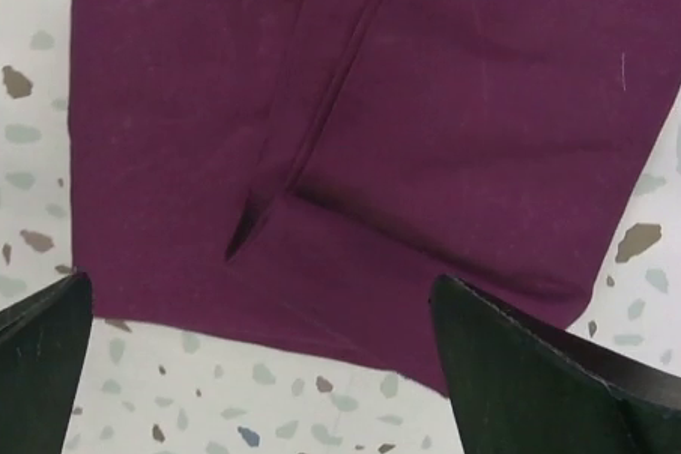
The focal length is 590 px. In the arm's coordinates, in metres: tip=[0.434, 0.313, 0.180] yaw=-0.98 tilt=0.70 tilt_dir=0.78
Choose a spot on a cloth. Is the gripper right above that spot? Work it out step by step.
Cloth: at (372, 69)
Spot straight below the gripper: (310, 198)
Offset right in the image ~ 0.027 m
Offset up in the image ~ 0.059 m
Image right, in the arm's axes = (cos(yaw), sin(yaw)) = (cos(-0.98), sin(-0.98)) = (0.557, -0.830)
Image up, in the arm's axes = (-sin(yaw), cos(yaw)) = (0.830, 0.557)
Move = offset right * image right + offset up * image up = 0.027 * (0.557, -0.830) + 0.059 * (0.830, 0.557) = (0.064, 0.010) m
Goal = tip + move = (0.434, 0.313) + (0.064, 0.010) = (0.498, 0.323) m
Distance to move = sqrt(0.064**2 + 0.010**2) = 0.065 m
Lined up (within 0.02 m)? 0.065 >= 0.02, so no
